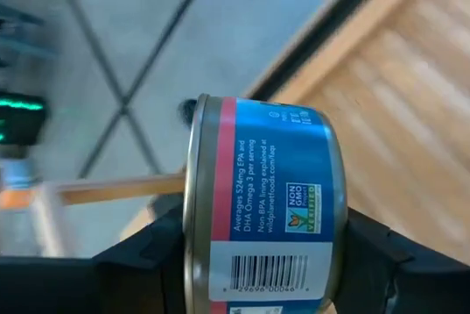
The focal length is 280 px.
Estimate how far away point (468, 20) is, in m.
0.17
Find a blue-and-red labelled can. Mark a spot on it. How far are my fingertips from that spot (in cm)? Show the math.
Where the fingertips would meet: at (253, 208), depth ≈ 11.0 cm
Blue-and-red labelled can: at (266, 209), depth ≈ 7.6 cm
Forward = object depth - fingertip depth = 7.6 - 11.0 = -3.4 cm
Right of the fingertips ≈ 0.0 cm
Down from the fingertips ≈ -0.6 cm
Total distance = sqrt(forward^2 + right^2 + down^2) = sqrt((-3.4)^2 + 0.0^2 + (-0.6)^2) = 3.5 cm
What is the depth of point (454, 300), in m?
0.05
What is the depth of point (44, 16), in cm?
269.2
